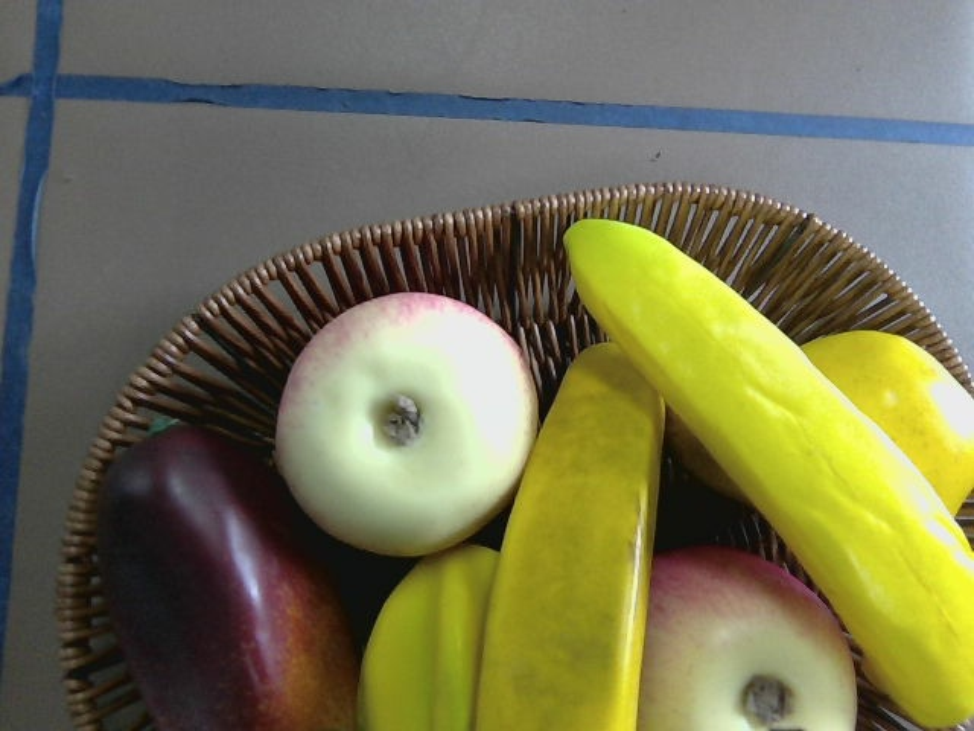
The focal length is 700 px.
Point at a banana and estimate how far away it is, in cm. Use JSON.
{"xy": [569, 594], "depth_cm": 17.2}
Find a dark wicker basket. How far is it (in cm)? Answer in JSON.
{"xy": [215, 372], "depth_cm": 23.8}
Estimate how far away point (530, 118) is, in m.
0.285
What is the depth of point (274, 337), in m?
0.240
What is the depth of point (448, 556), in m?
0.203
